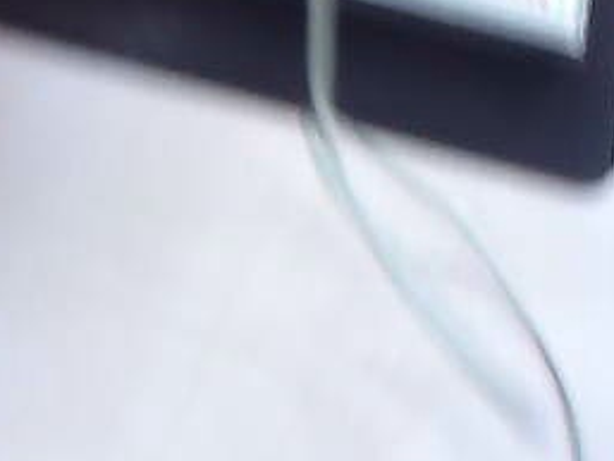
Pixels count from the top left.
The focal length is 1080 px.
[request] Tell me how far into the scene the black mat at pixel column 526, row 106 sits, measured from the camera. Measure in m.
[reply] 0.422 m
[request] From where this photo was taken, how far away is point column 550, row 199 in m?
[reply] 0.400 m
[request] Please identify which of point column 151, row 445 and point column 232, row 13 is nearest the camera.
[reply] point column 151, row 445
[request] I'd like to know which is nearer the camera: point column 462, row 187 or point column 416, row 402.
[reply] point column 416, row 402
